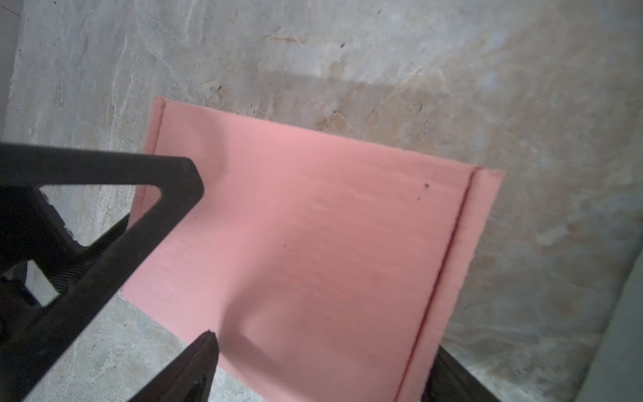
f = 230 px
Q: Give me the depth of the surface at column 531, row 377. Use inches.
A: 3.7
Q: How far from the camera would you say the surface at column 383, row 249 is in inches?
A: 3.0
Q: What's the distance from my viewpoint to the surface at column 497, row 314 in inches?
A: 3.9
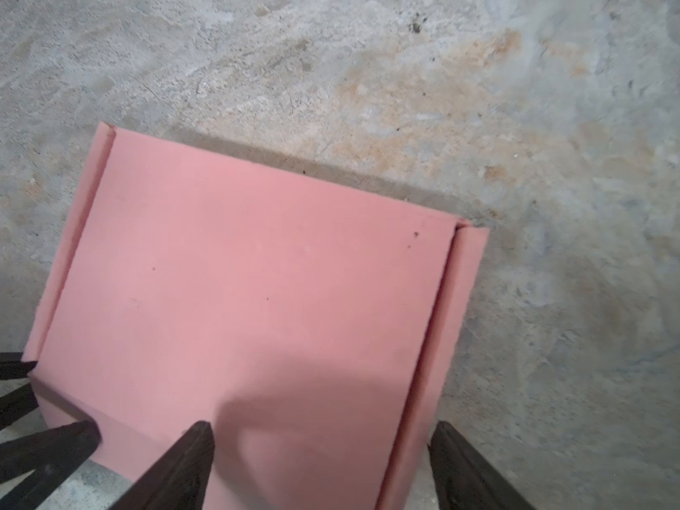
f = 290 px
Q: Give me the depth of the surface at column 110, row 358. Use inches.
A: 4.1
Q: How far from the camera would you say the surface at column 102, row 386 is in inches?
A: 4.0
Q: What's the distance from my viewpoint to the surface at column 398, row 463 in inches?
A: 3.4
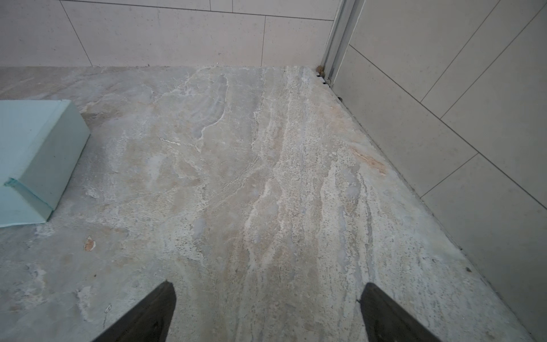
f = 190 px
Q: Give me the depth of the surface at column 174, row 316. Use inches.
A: 5.5
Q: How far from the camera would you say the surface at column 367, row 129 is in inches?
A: 14.9
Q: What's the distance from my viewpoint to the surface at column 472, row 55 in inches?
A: 8.8
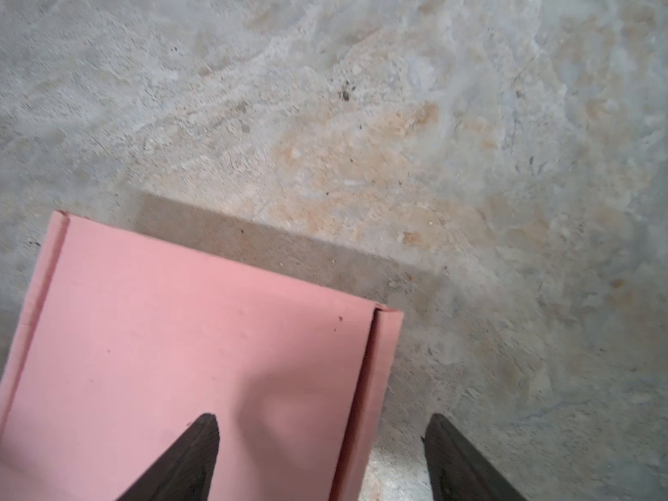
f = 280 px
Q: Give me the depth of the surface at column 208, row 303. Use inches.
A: 4.4
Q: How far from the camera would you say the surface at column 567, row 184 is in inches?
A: 5.8
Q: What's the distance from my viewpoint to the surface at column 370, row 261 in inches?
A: 5.9
